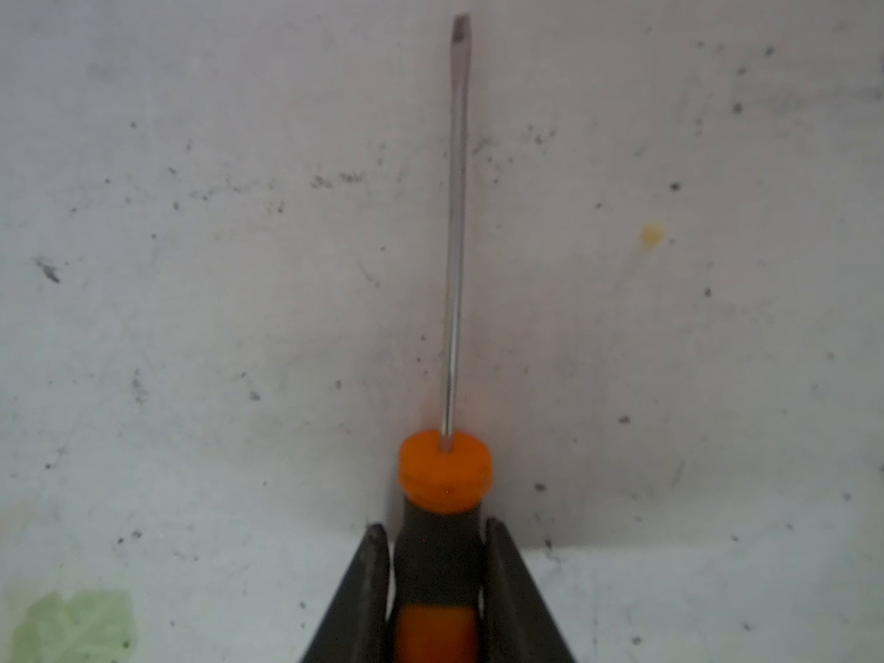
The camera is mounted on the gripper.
**Question:** Quick one: gripper-relative move to the screwdriver, all three components in millimeters? Answer in JSON. Count right and down and forward as positive.
**Answer:** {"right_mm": 3, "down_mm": -19, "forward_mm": 1}

